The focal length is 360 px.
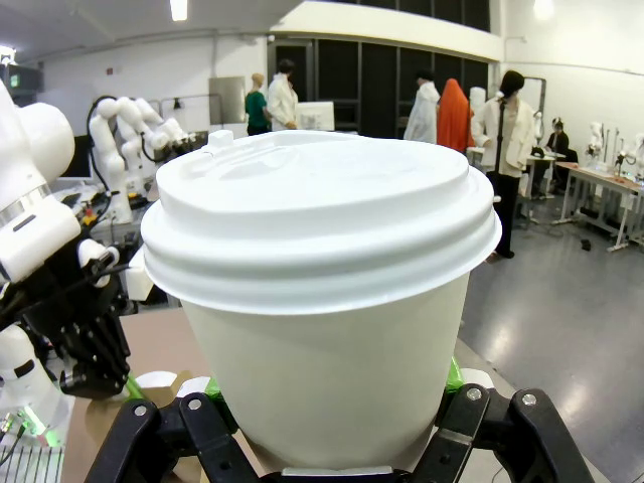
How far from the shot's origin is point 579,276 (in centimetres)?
290.4

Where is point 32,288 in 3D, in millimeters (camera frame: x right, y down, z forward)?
(-227, 30, 223)

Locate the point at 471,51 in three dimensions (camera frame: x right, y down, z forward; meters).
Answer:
(3.017, -3.988, 6.226)

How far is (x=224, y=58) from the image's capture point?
525.3 centimetres

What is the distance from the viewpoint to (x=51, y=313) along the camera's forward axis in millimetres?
238

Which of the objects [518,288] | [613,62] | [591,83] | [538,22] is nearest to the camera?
[518,288]

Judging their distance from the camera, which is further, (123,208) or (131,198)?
(131,198)

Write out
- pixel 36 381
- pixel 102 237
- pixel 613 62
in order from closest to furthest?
pixel 36 381 < pixel 102 237 < pixel 613 62

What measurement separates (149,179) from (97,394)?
8.987 feet

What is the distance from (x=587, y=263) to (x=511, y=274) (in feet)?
3.499

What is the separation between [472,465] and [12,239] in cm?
61.7

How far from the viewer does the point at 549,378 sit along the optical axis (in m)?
1.814

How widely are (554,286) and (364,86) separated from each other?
15.509 ft

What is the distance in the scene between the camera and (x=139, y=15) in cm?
345.8

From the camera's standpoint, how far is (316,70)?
572.8 cm

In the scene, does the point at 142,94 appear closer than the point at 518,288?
No

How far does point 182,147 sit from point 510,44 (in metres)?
7.243

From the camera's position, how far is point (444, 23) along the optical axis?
5.862m

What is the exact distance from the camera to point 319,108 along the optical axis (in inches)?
180.47

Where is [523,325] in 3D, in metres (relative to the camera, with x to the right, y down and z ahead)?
(1.446, 0.544, 2.317)

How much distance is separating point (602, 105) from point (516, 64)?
2.317 metres

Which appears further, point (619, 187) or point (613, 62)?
point (613, 62)

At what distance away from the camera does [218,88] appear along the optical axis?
5358 millimetres
